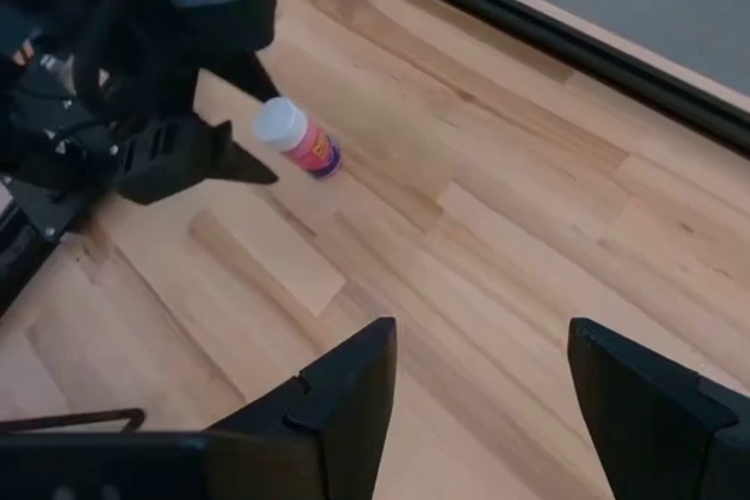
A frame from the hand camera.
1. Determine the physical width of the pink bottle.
around 3.5cm
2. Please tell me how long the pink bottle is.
around 7.9cm
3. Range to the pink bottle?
around 34.9cm
